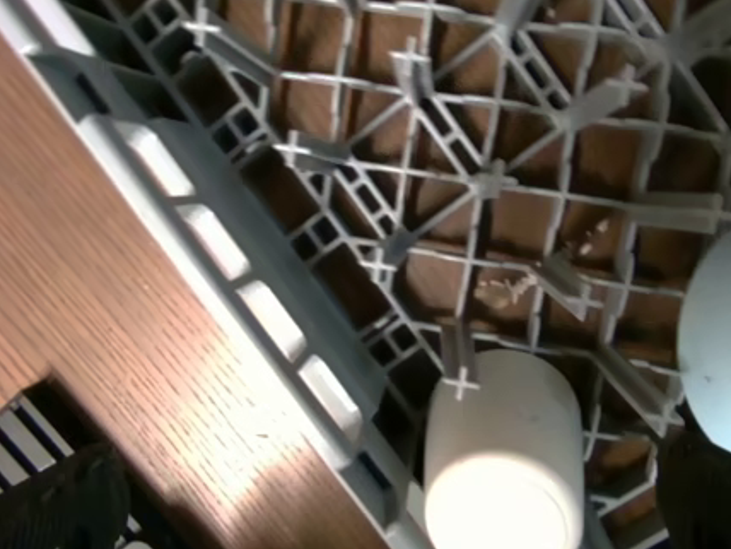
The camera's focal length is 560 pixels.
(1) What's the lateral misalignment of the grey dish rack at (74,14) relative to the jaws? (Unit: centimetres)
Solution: From here, 13.5 centimeters to the left.
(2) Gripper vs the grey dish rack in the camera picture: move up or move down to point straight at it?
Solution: Up, in the camera frame.
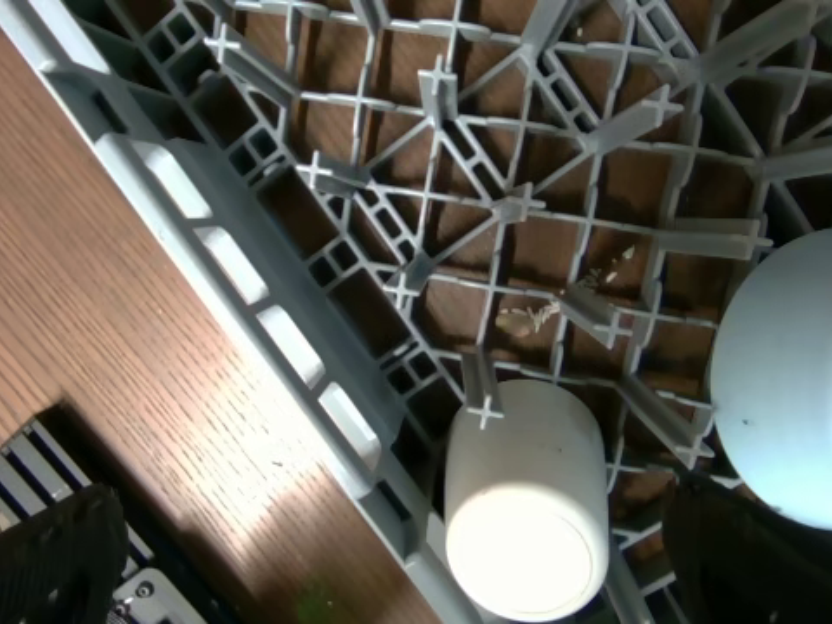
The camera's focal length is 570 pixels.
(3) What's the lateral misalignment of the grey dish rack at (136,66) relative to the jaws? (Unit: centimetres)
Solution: From here, 11.9 centimeters to the left.
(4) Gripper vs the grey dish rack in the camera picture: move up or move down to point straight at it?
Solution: Up, in the camera frame.
